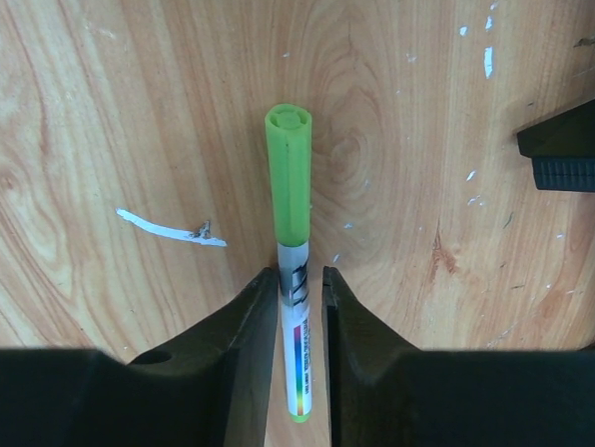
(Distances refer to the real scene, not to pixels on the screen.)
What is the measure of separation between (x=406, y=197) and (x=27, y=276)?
0.399 feet

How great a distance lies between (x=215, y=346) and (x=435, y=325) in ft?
0.434

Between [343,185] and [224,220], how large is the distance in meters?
0.039

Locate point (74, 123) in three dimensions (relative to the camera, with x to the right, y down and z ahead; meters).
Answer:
(-0.056, -0.025, 0.110)

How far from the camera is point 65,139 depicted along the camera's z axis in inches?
4.40

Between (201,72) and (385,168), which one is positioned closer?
(201,72)

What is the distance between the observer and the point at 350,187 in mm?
137

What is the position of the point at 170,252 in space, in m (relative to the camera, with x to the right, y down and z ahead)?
(-0.040, 0.009, 0.138)

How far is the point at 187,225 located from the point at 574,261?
163mm

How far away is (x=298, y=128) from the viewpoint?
11.1 cm

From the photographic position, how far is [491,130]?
5.30 inches

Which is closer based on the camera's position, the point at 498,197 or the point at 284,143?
the point at 284,143

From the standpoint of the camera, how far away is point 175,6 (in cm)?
9.9

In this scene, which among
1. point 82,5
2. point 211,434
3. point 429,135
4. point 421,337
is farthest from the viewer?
point 421,337

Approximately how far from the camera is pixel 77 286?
0.453ft

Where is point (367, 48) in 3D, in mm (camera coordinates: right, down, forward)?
(19, -47, 113)

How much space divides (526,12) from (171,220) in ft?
0.387

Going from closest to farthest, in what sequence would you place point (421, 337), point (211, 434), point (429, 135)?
point (211, 434) < point (429, 135) < point (421, 337)

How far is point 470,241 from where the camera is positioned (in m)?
0.161

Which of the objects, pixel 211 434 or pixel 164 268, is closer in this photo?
pixel 211 434

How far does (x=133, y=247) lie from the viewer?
134 millimetres

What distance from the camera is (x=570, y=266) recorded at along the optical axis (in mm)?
182

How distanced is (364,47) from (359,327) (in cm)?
7.2
